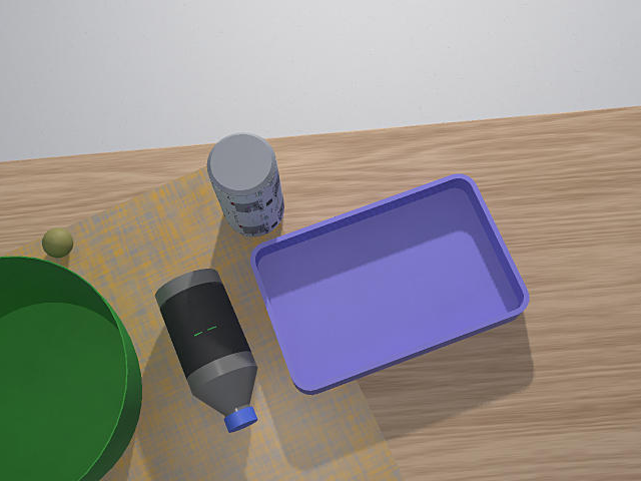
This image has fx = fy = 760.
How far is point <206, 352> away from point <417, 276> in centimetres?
23.3 cm
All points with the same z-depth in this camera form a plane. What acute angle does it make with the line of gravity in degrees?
71°
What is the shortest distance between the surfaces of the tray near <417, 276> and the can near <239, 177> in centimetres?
1.7 cm
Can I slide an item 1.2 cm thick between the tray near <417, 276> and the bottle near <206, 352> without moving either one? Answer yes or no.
yes
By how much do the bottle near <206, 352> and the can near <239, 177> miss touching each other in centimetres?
5.4 cm
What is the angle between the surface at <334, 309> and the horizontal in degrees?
0°
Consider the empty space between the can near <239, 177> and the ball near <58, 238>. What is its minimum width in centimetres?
16.3 cm
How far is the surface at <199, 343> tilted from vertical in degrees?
78°
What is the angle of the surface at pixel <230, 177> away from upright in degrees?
90°
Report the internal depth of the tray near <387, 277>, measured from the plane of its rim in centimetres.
2.6 cm
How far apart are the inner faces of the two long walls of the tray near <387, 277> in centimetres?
15.0 cm
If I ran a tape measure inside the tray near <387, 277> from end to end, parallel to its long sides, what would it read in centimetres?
23.8 cm
